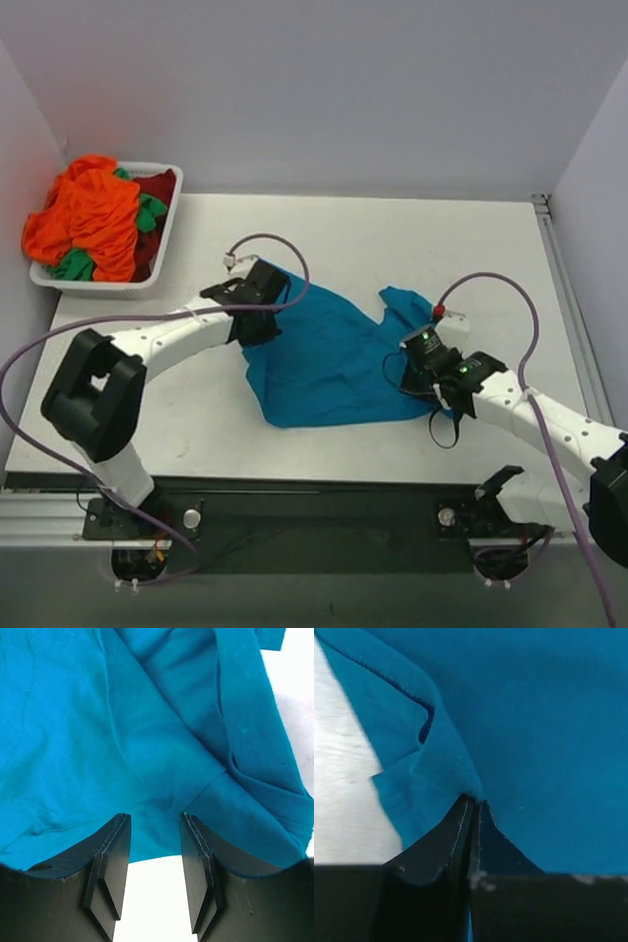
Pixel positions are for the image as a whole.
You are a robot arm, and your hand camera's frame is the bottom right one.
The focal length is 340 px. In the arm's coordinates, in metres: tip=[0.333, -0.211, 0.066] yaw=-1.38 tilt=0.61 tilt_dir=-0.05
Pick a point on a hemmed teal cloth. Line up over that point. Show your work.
Hemmed teal cloth: pixel (600, 685)
Where the gripper would land: (466, 782)
Gap right in the picture ~ 0.077 m
Gap up in the picture ~ 0.048 m
Picture right, in the arm's axes = (cos(yaw), sin(yaw)) = (cos(-1.38), sin(-1.38)) = (0.190, -0.982)
Picture up, in the arm's axes = (-sin(yaw), cos(yaw)) = (0.982, 0.190)
Move = gap right * picture right + gap up * picture up = 0.077 * (0.190, -0.982) + 0.048 * (0.982, 0.190) = (0.062, -0.066) m
Goal = tip + move = (0.333, -0.211) + (0.062, -0.066) = (0.395, -0.277) m
Length of the move = sqrt(0.062**2 + (-0.066)**2) = 0.091 m
Lined up before the move (within 0.02 m)? 0.091 >= 0.02, so no
